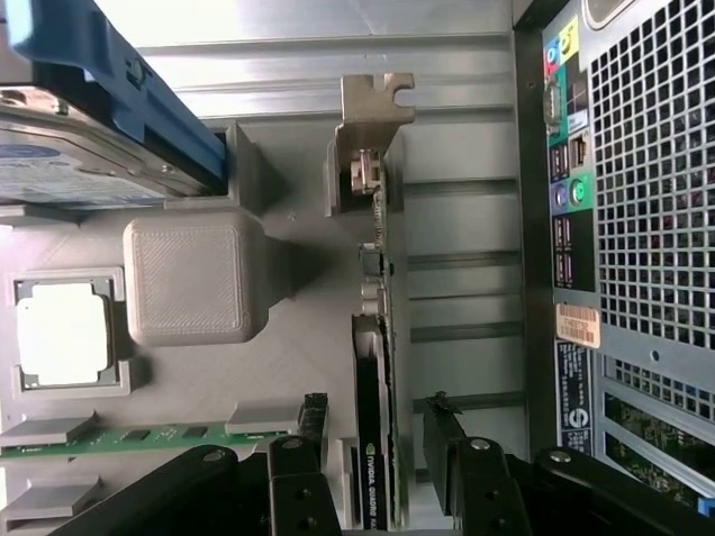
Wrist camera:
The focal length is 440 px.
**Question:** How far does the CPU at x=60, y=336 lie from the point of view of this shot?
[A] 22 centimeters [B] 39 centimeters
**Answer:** [A] 22 centimeters

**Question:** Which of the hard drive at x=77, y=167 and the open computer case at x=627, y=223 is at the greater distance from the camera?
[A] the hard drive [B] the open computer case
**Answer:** [B] the open computer case

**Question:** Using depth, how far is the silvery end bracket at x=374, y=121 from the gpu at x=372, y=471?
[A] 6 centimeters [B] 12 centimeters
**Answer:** [B] 12 centimeters

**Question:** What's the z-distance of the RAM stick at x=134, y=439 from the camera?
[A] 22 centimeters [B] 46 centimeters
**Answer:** [A] 22 centimeters

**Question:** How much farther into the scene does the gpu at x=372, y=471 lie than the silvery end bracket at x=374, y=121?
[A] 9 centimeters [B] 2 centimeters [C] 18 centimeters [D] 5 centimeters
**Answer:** [D] 5 centimeters

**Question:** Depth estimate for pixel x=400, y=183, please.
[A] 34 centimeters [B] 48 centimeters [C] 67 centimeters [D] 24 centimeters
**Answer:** [D] 24 centimeters

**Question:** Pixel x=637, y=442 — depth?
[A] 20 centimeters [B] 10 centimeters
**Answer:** [A] 20 centimeters

